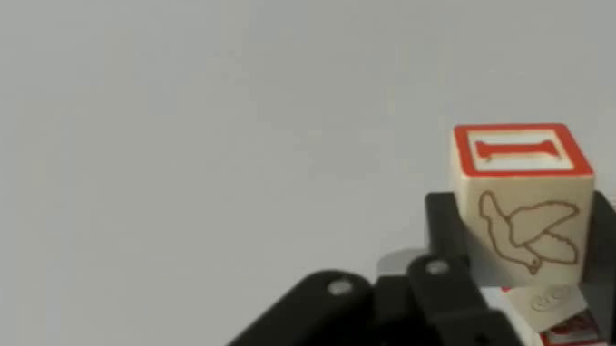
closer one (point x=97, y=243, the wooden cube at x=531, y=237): wooden cube at x=531, y=237
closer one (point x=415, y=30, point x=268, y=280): point x=415, y=30
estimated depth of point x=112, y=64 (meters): 0.252
